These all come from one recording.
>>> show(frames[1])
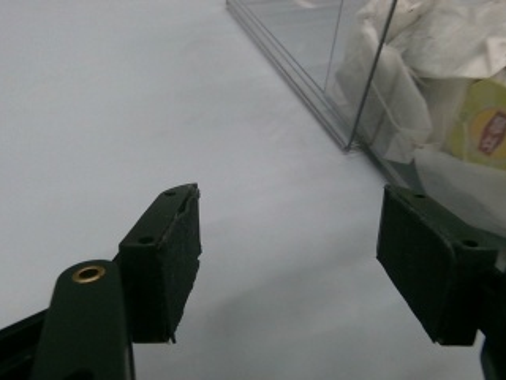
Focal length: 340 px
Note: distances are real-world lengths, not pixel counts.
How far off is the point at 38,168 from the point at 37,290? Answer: approx 63 millimetres
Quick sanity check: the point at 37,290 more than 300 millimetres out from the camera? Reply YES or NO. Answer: NO
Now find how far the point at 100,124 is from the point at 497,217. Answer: It comes to 180 millimetres.
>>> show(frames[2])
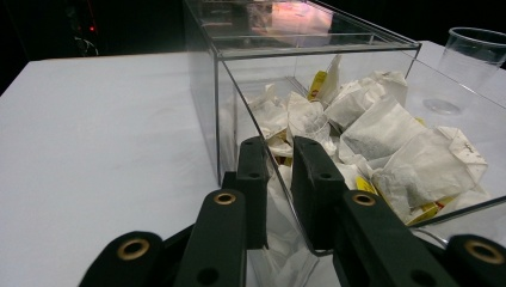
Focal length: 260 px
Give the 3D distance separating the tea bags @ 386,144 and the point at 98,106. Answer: ~306 millimetres
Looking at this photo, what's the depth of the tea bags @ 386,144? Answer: It's roughly 169 millimetres from the lens.
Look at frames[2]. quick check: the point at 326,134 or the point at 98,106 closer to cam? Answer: The point at 326,134 is in front.
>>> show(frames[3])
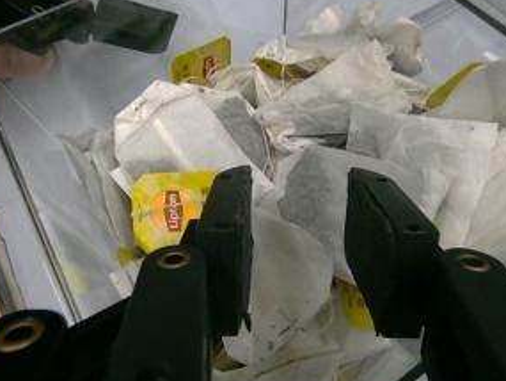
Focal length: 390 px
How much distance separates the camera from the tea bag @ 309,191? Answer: Somewhere near 129 millimetres.
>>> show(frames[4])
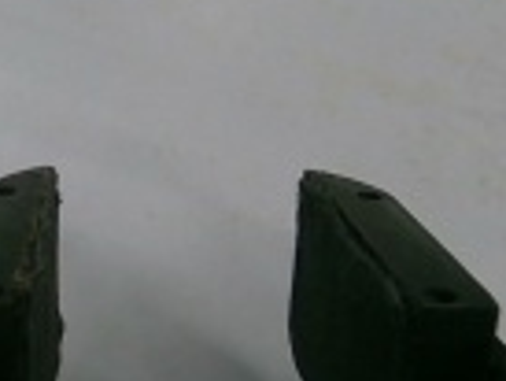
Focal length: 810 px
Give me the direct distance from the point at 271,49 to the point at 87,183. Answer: I'd say 48 millimetres.
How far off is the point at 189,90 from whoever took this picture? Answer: The depth is 150 millimetres.
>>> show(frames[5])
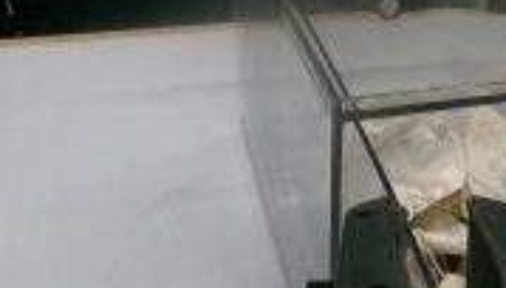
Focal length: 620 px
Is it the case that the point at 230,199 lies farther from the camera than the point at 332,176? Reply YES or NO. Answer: YES
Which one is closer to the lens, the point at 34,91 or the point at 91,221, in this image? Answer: The point at 91,221 is closest.
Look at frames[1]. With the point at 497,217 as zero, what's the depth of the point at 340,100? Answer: That's about 67 millimetres.
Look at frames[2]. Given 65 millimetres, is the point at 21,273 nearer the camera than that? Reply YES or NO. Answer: NO
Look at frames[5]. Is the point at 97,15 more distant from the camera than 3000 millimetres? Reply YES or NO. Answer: NO
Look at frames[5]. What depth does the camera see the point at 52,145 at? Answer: Approximately 327 millimetres.
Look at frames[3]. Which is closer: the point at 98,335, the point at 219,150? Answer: Should be the point at 98,335.
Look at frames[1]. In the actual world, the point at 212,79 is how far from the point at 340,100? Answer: Around 81 millimetres.
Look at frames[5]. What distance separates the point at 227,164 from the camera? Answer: Around 305 millimetres.
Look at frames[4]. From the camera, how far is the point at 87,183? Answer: 134 millimetres or so.
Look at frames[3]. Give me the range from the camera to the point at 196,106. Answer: It's roughly 145 millimetres from the lens.
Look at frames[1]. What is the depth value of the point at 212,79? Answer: Close to 211 millimetres.
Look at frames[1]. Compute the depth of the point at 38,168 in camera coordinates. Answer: It's 159 millimetres away.
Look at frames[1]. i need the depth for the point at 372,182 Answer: I'd say 161 millimetres.
